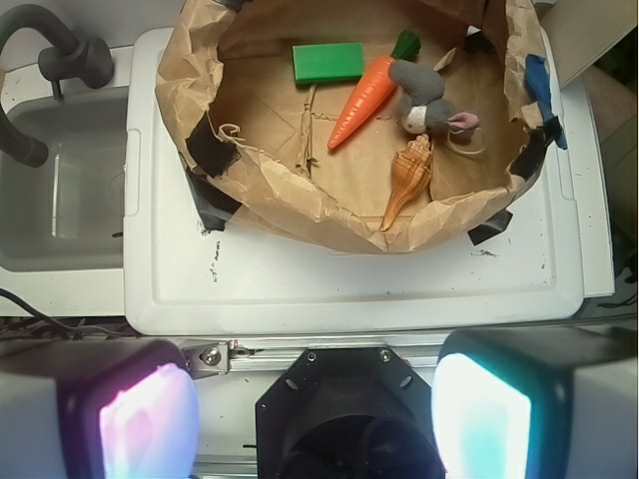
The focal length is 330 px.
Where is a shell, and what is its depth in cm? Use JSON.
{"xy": [411, 175], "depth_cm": 25.5}
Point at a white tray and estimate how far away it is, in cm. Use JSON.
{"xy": [241, 279], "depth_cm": 28.2}
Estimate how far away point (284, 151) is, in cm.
28.6
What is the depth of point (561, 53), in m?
0.276
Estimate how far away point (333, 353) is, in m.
0.264
